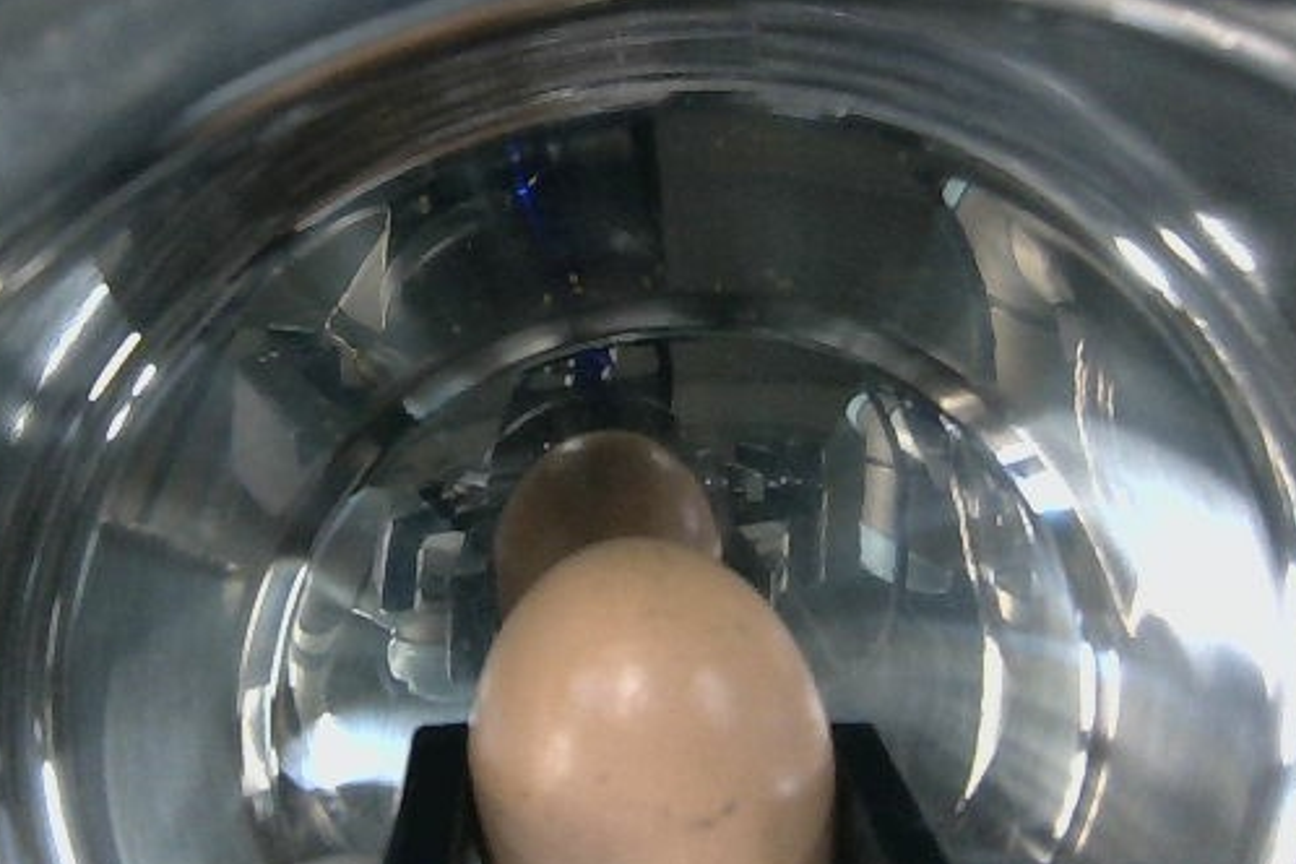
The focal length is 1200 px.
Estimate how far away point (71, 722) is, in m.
0.170
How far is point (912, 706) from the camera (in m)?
0.216
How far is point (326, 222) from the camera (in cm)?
16.5
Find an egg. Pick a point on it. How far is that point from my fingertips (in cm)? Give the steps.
Where the fingertips would meet: at (644, 795), depth ≈ 16.0 cm
Egg: at (651, 750), depth ≈ 13.1 cm
Ahead = object depth - fingertip depth = 13.1 - 16.0 = -2.9 cm
Right of the fingertips ≈ -0.1 cm
Down from the fingertips ≈ -1.6 cm
Straight-line distance = sqrt(ahead^2 + right^2 + down^2) = sqrt((-2.9)^2 + (-0.1)^2 + (-1.6)^2) = 3.3 cm
